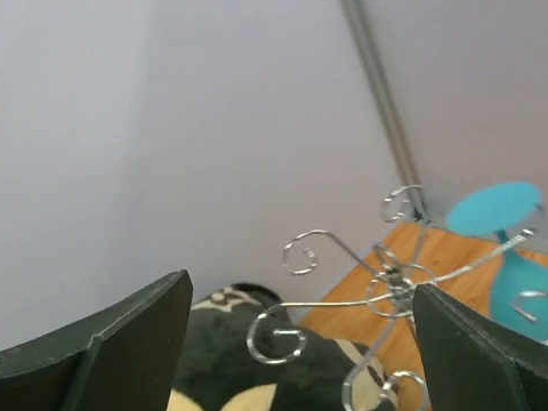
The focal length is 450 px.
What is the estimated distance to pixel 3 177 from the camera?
583 mm

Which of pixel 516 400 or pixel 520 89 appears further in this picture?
pixel 520 89

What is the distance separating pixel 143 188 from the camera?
0.679 meters

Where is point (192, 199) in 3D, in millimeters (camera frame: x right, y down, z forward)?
(-129, -9, 723)

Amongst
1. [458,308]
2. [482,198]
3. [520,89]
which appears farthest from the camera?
[520,89]

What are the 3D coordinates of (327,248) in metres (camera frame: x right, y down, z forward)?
(0.107, 0.086, 0.891)

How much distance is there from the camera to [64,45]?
1.971 feet

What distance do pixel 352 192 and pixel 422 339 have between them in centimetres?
78.7

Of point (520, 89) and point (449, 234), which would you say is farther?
point (449, 234)

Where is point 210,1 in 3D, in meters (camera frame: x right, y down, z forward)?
(-0.094, -0.305, 0.693)

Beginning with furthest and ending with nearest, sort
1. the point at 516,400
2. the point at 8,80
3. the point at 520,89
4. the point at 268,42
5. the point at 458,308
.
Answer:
the point at 268,42
the point at 520,89
the point at 8,80
the point at 458,308
the point at 516,400

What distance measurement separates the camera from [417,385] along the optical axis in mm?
632

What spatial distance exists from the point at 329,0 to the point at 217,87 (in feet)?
0.893

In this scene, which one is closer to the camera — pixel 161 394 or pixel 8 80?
pixel 161 394

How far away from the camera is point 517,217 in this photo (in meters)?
0.344

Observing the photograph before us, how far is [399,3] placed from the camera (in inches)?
29.68

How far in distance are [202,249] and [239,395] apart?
0.313 meters

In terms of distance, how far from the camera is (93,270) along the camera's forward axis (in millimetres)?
656

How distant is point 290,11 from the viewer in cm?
76.8

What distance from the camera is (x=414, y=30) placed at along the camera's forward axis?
76.0 centimetres

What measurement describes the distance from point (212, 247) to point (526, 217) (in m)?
0.515

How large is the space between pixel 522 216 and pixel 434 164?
1.916 feet

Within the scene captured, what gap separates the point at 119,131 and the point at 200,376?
1.181 ft
